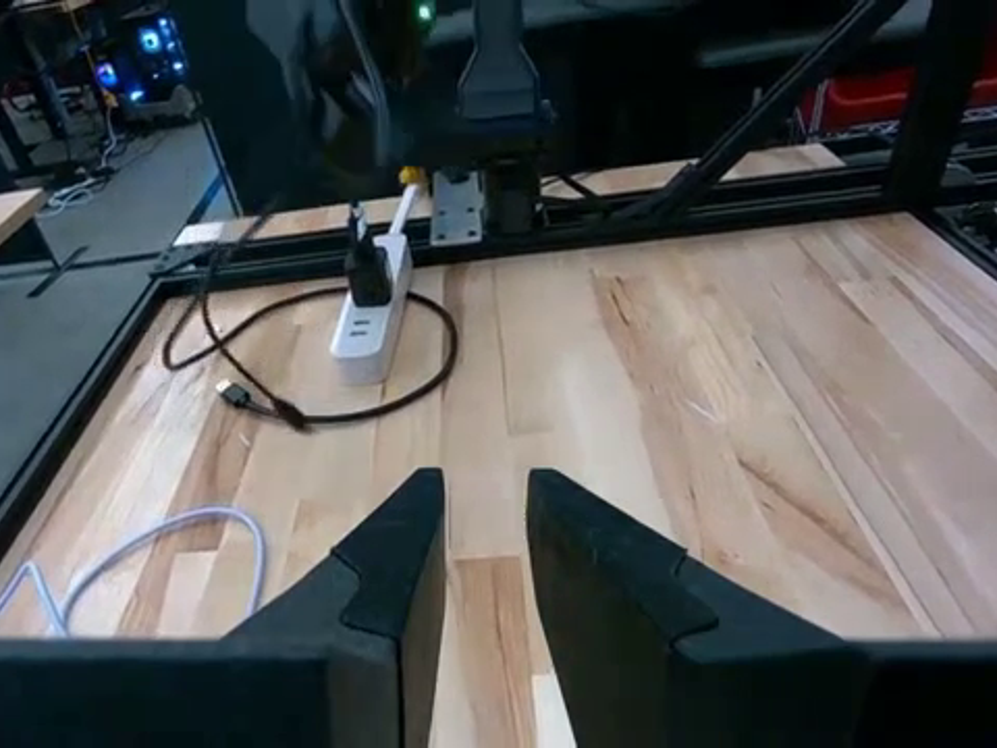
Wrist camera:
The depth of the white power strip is 534 mm.
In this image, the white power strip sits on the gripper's left.
